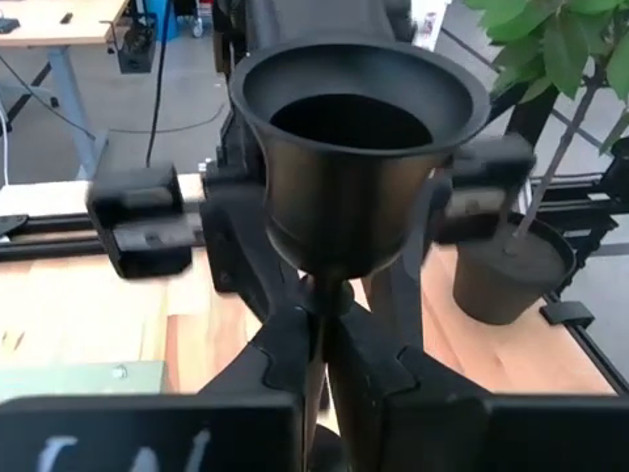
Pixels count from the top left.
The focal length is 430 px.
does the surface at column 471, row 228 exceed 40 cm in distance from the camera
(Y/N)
N
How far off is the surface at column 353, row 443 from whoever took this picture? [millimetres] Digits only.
79
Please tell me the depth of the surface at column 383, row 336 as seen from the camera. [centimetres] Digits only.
8.0
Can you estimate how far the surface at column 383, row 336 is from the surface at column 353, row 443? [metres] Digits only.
0.021
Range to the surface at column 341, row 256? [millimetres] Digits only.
80
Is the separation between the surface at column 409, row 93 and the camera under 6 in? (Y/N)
Y
